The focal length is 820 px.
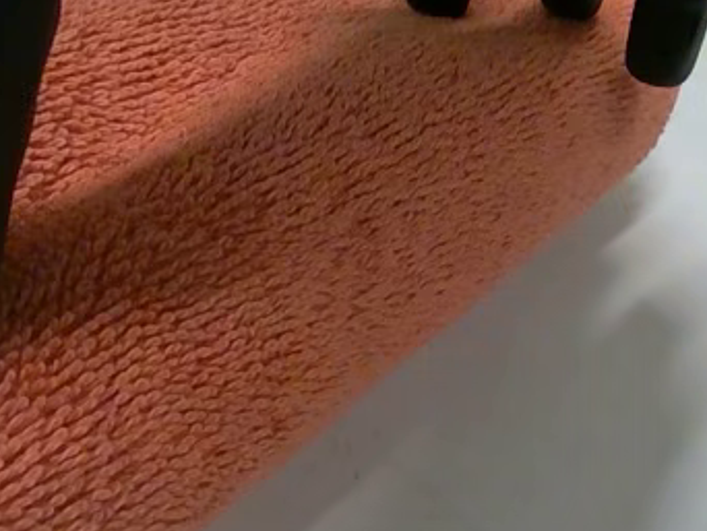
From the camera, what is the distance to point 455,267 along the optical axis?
0.493 feet

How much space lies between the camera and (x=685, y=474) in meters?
0.16

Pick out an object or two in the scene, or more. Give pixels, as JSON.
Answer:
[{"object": "orange towel", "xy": [273, 232]}]

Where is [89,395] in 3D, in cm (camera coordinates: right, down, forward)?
(-3.5, 1.8, 11.2)

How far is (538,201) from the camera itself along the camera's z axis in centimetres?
16.4

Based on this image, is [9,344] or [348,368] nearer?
[9,344]

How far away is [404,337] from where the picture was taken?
13.8 centimetres

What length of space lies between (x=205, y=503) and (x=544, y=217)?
0.09 meters

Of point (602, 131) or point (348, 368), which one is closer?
point (348, 368)

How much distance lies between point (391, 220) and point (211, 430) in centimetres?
4.9

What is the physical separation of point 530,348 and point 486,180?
0.04 meters

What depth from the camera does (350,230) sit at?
5.54 inches

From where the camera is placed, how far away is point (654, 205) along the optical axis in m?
0.24

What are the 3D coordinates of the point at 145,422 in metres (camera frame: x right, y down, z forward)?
(-0.028, 0.022, 0.114)

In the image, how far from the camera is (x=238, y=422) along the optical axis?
12.2cm

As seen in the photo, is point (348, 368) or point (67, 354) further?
point (348, 368)

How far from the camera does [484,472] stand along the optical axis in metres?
0.15

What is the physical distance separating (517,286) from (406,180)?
59 mm
